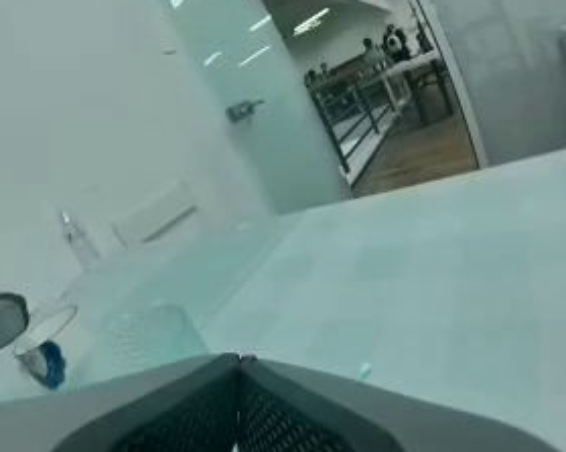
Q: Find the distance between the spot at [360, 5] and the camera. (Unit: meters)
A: About 2.849 meters.
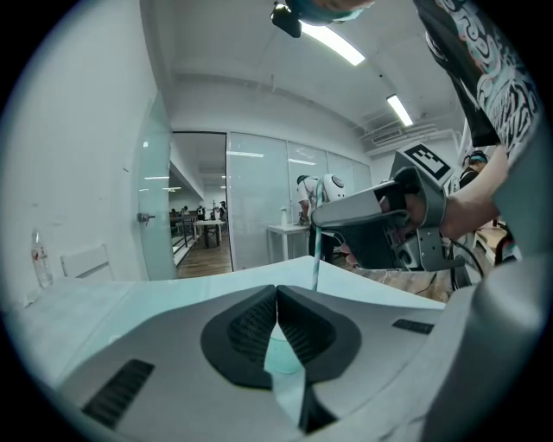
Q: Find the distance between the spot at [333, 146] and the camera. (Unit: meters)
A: About 2.800 meters.
